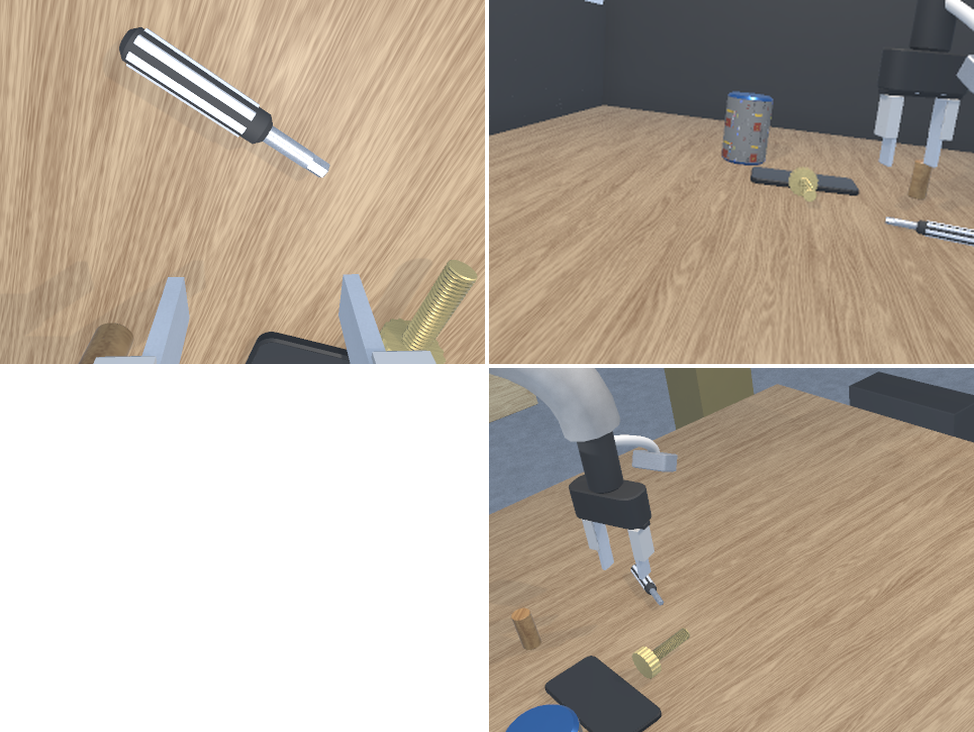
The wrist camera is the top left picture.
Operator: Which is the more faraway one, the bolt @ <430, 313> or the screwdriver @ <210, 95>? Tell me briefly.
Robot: The bolt, by depth.
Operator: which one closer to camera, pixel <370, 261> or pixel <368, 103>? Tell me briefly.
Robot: Pixel <368, 103> is closer.
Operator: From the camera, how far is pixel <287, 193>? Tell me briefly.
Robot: 7.6 inches, roughly.
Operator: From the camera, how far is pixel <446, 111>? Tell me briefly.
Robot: I'd estimate 6.6 inches.
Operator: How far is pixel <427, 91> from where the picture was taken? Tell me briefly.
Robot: The camera is 6.4 inches from pixel <427, 91>.
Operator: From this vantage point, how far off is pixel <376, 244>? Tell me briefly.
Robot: Roughly 8.0 inches from the viewpoint.
